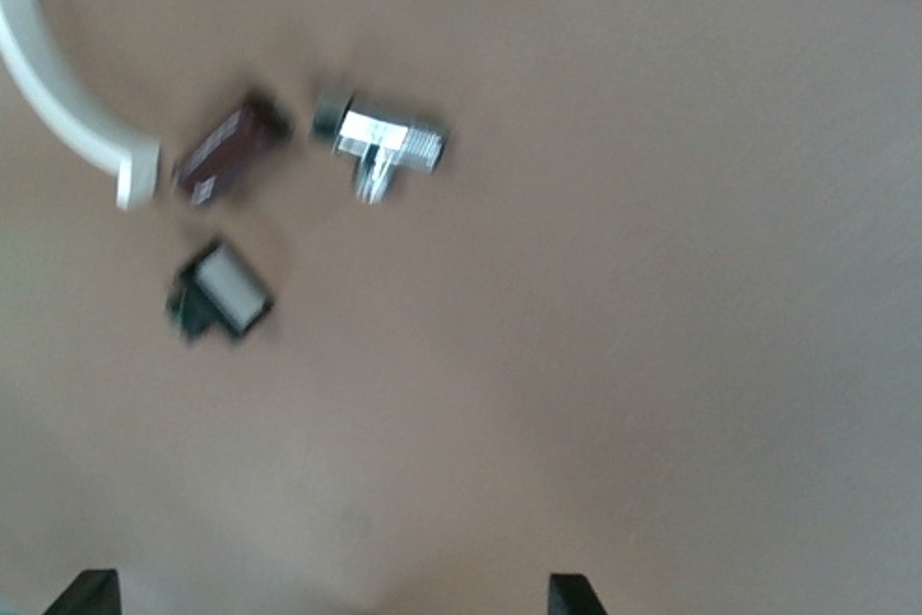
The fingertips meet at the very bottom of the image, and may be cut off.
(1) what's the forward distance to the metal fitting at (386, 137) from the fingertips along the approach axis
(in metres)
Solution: 0.162
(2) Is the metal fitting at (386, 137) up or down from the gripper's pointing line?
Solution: up
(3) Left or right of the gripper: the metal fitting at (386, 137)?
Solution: right
